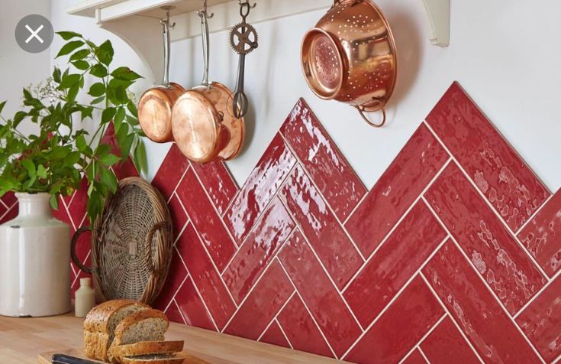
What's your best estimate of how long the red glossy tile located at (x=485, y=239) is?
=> 0.31 m.
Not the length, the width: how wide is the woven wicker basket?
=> 0.32 m.
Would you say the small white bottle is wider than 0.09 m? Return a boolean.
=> False
